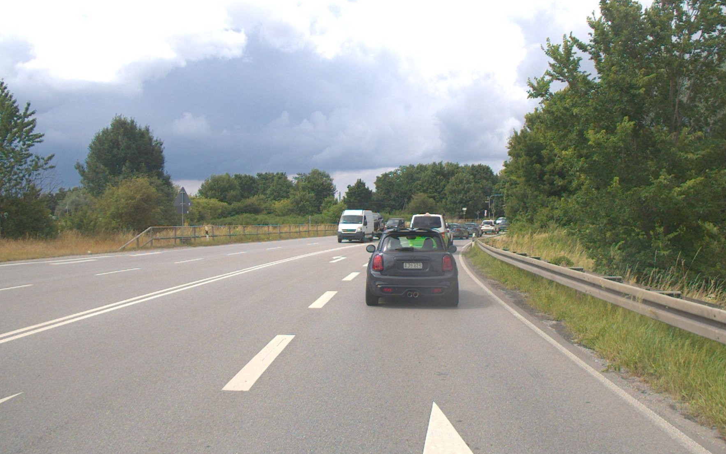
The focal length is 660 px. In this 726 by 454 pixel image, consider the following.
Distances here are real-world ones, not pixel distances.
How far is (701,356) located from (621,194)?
25.8 feet

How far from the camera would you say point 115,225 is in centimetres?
4800

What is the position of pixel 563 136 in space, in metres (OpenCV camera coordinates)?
(4.85, -2.08, 15.89)

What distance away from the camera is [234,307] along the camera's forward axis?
12.0 meters

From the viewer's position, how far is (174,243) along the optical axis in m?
39.4

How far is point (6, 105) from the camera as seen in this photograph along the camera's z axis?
1503 inches

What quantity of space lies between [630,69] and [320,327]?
10.4 meters

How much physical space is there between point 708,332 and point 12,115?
133ft

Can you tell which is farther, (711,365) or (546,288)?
(546,288)

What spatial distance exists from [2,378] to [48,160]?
121ft

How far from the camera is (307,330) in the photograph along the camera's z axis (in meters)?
9.52

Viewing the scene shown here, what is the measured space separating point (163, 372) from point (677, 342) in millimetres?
5344

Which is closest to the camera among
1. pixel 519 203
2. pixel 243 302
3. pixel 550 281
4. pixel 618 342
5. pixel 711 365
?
pixel 711 365

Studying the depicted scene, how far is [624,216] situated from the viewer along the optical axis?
47.3 feet

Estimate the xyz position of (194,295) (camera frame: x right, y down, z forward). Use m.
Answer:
(-3.56, 1.37, 14.15)

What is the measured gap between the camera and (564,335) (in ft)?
29.5

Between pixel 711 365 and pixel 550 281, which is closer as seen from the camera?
pixel 711 365

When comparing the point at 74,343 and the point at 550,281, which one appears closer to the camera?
the point at 74,343

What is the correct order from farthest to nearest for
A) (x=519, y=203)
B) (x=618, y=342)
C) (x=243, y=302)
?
1. (x=519, y=203)
2. (x=243, y=302)
3. (x=618, y=342)

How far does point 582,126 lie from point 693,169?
8.54 feet

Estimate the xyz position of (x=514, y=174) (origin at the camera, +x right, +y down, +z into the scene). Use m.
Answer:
(11.31, -3.70, 49.24)

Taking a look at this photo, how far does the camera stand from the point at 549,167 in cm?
4394

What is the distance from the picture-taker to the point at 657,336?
22.7 feet
